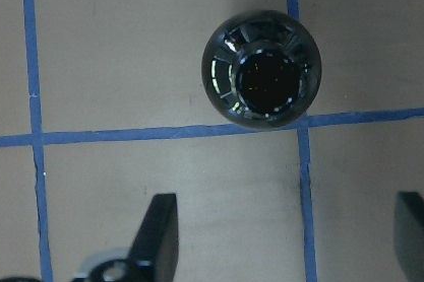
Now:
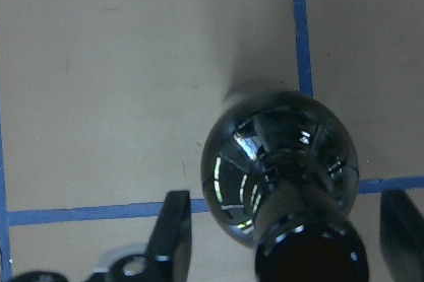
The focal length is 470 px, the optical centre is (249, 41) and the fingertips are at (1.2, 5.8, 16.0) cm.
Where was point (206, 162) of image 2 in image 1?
[205, 67]
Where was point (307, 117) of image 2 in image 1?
[286, 28]
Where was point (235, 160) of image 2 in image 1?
[226, 58]
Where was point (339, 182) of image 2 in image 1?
[304, 77]
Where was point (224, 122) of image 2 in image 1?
[217, 33]
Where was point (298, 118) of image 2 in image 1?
[278, 27]
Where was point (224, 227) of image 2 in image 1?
[223, 113]
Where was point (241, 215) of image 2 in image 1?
[233, 98]
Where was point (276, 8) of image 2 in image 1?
out of view
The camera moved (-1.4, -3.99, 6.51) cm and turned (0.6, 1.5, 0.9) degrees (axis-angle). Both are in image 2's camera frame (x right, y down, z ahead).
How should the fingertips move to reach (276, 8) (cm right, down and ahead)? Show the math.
In image 1: out of view, so can't triangulate
Estimated depth: about 36.4 cm
Right of the camera = (x - centre x) * depth / focal length = (276 - 249) * 36.4 / 470 = 2.1 cm
Down from the camera = (y - centre y) * depth / focal length = (8 - 41) * 36.4 / 470 = -2.6 cm
From the fingertips = (right, down, depth) - fingertips = (2.1, -2.6, 36.4) - (1.2, 5.8, 16.0) = (0.9, -8.4, 20.4) cm
Between the fingers? no
